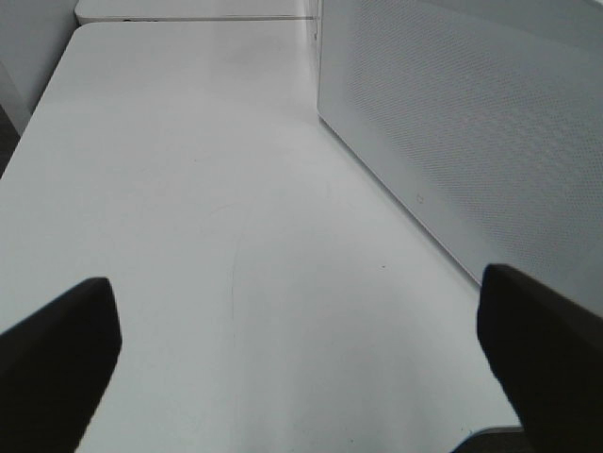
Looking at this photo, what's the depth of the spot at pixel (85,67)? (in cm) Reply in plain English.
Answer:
From where the picture was taken, the spot at pixel (85,67) is about 61.8 centimeters away.
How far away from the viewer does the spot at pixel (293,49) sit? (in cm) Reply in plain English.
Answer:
The spot at pixel (293,49) lies at roughly 64.6 centimeters from the camera.
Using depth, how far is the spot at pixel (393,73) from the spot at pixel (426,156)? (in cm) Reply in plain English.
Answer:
A straight line from the spot at pixel (393,73) to the spot at pixel (426,156) would be 7.5 centimeters long.
